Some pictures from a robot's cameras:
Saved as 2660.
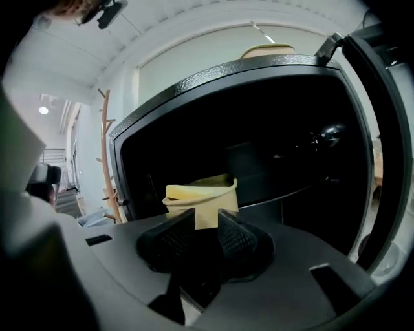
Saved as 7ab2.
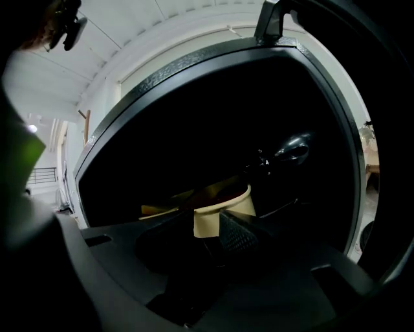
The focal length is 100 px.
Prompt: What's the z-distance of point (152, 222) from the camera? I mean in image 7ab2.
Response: ~5.9 cm.

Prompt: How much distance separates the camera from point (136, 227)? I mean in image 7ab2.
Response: ~5.2 cm.

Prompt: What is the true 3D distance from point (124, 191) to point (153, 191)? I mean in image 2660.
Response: ~4.4 cm.

